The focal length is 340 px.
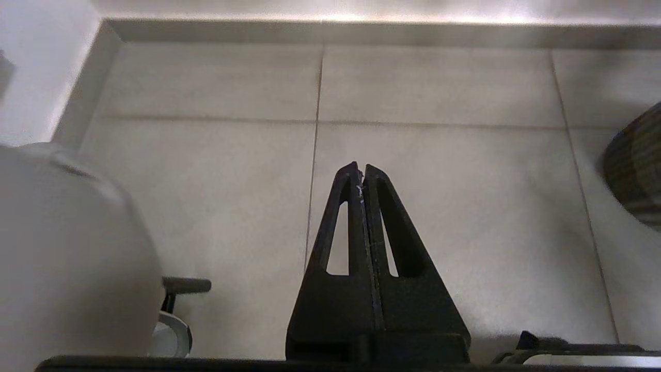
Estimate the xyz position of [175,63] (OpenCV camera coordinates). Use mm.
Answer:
(-415, -330, 893)

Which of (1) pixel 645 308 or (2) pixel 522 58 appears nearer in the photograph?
(1) pixel 645 308

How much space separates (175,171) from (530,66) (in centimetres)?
90.8

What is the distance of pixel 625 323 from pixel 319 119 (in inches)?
29.40

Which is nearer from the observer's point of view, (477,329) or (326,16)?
(477,329)

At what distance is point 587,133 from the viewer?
0.775 m

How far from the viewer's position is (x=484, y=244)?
698 millimetres

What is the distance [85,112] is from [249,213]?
0.498 m

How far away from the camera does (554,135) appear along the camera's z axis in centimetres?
77.7

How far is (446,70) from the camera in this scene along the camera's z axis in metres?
0.854

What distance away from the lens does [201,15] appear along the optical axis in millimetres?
848

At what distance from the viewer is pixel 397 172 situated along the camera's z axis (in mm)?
760

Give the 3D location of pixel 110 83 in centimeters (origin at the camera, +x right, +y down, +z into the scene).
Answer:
(-58.1, -27.2, 87.9)

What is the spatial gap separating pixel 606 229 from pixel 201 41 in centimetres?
106.9

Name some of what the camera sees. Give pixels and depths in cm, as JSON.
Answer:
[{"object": "basket", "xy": [637, 165], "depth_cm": 62.8}]

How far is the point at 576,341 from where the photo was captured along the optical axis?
0.618 m

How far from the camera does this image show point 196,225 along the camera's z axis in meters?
0.738
